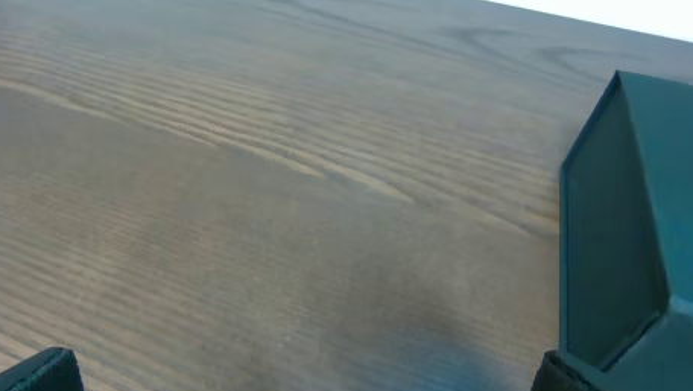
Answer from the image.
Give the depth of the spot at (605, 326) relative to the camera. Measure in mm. Looks like 224 millimeters.
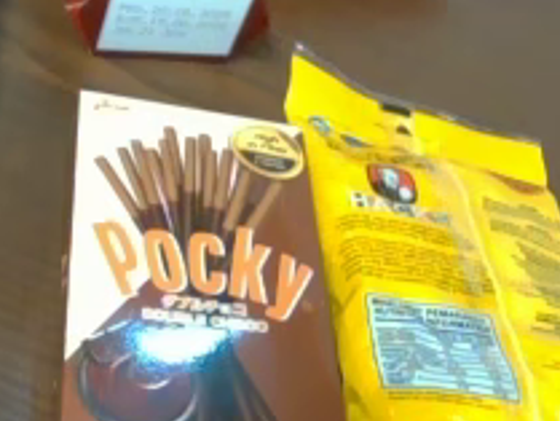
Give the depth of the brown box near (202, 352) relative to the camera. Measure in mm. Looks like 226 millimeters.
